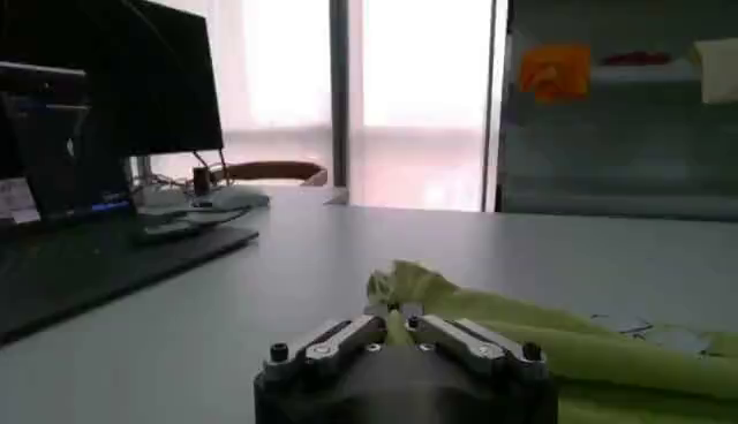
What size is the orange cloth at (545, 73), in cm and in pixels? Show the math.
True span ≈ 18.2 cm
Endpoints: (520, 73), (589, 73)
Span in the image = 589 - 520 = 69 px
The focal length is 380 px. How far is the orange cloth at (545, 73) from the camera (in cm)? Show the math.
Depth = focal length · true span / span in the image = 380 · 18.2 / 69 = 100.2 cm
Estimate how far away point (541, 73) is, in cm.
106.4
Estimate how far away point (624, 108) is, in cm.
136.7
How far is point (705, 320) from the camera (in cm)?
28.7
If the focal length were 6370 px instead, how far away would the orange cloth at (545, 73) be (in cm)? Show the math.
Depth = focal length · true span / span in the image = 6370 · 18.2 / 69 = 1680.2 cm
